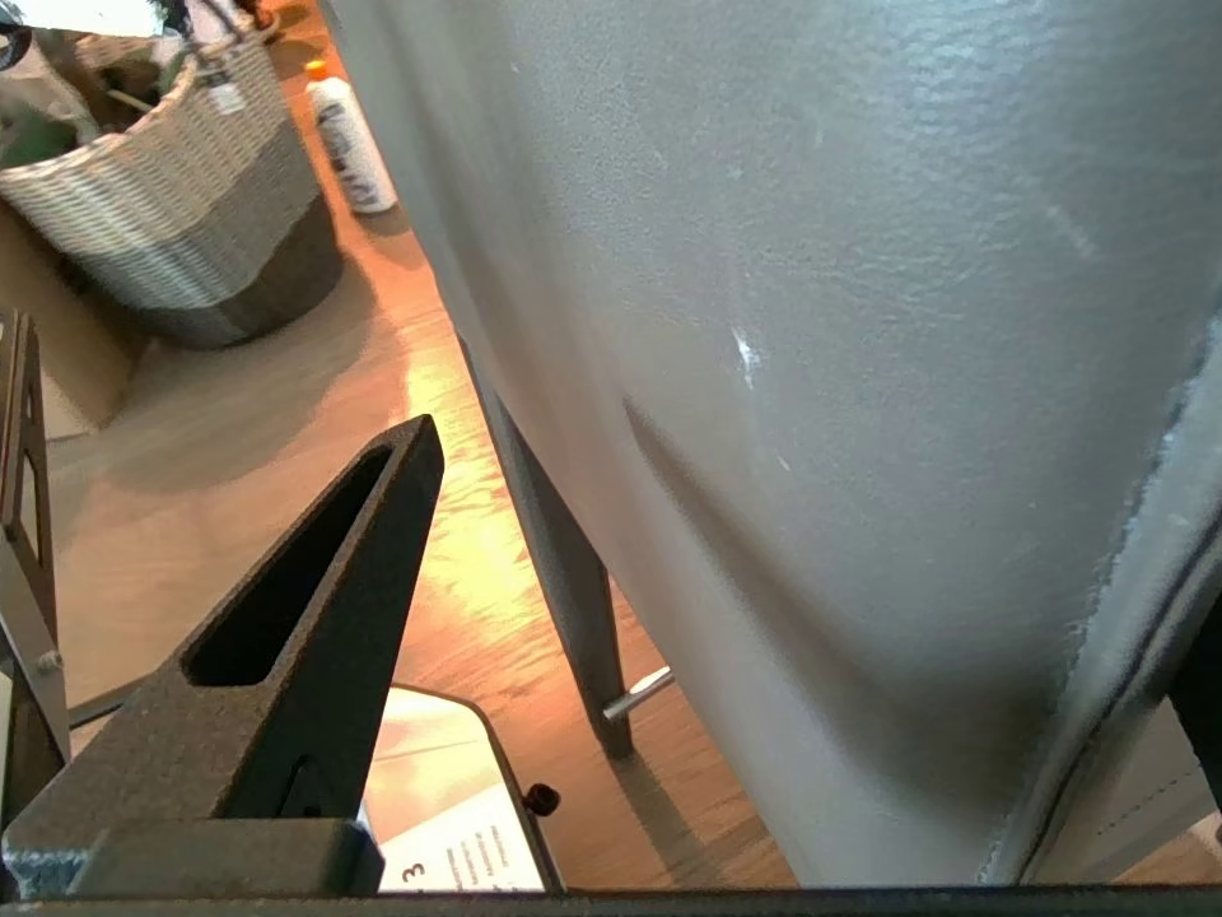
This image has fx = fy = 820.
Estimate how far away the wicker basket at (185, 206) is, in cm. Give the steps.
Actual size ≈ 39.1 cm
Edge pixels: (58, 247), (311, 166)
Apparent size = √((311 − 58)² + (247 − 166)²) = 266 px
Depth = focal length × actual size / apparent size = 820 × 39.1 / 266 = 120.5 cm
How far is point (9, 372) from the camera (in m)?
0.498
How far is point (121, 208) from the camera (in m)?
1.061
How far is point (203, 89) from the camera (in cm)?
110.8
